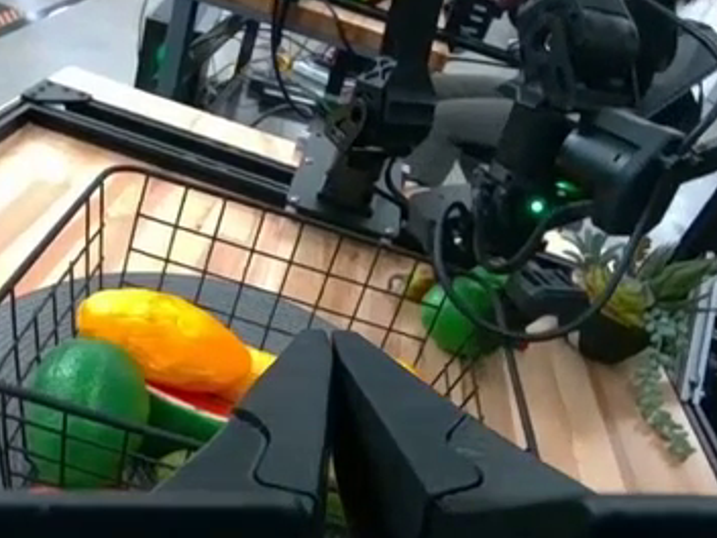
**Please tell me whether the surface at (479,449) or the surface at (656,308) is farther from the camera.**
surface at (656,308)

**Which is the more distant of the surface at (102,147) and the surface at (530,188)?**
surface at (102,147)

**Please determine whether the surface at (100,88) is closer to the camera than the surface at (595,447). Return a boolean.**
false

**Depth to the surface at (536,390), please. (in centimetres) A rough figure will do. Number only.**
61

**Work out how far the surface at (656,308) is from the surface at (479,449). (in centimetres) A rough figure will do. Number only.**
65

